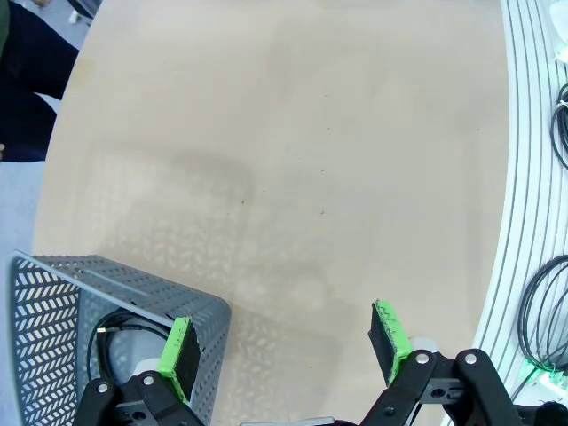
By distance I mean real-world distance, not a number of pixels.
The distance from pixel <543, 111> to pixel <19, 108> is 96.1 cm.
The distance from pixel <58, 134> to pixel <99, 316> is 25.8 cm.
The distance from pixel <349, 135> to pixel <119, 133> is 27.5 cm.
